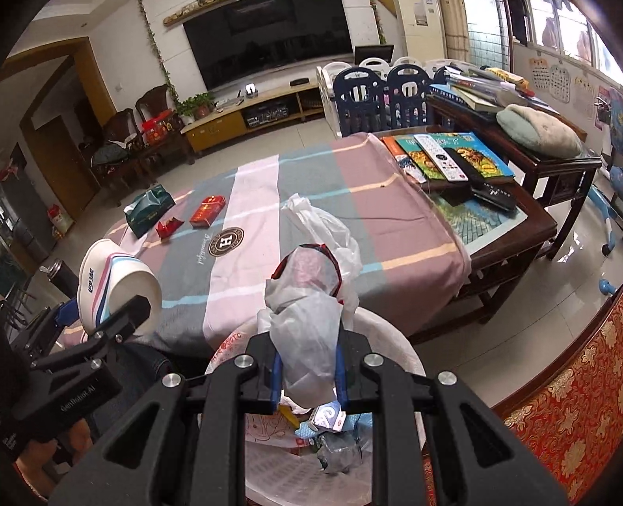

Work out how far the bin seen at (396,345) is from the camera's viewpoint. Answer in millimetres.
Estimated at 257 millimeters.
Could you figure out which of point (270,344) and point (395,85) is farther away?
I think point (395,85).
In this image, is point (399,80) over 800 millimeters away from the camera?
Yep.
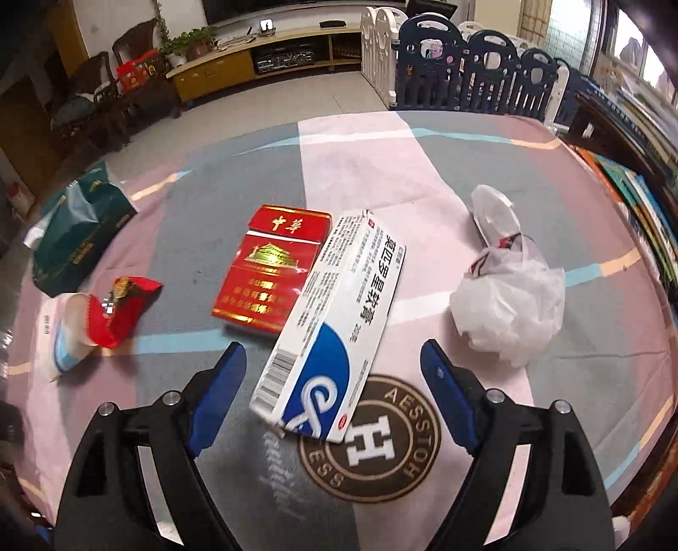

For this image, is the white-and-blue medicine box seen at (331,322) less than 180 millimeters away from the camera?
Yep.
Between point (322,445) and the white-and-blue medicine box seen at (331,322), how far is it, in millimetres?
My estimate is 73 millimeters.
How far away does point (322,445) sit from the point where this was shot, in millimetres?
Roughly 125 millimeters.
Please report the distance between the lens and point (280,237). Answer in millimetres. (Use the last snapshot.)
About 171 millimeters.
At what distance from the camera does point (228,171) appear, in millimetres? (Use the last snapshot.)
246 millimeters, roughly.
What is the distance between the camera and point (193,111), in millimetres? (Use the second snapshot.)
Somewhere near 1500 millimeters.
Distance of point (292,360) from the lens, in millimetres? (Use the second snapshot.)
The camera is 120 millimeters from point (292,360).
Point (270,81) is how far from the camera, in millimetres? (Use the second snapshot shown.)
It's roughly 1580 millimeters from the lens.
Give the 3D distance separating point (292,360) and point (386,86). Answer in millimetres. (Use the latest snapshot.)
Somewhere around 1490 millimeters.
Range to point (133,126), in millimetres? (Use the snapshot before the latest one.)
Roughly 2093 millimeters.
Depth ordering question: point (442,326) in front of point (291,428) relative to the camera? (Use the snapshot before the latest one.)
Nope.
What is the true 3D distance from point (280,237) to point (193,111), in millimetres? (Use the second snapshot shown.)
I get 2105 millimeters.
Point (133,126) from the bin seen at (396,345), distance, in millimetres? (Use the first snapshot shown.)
My estimate is 3391 millimeters.
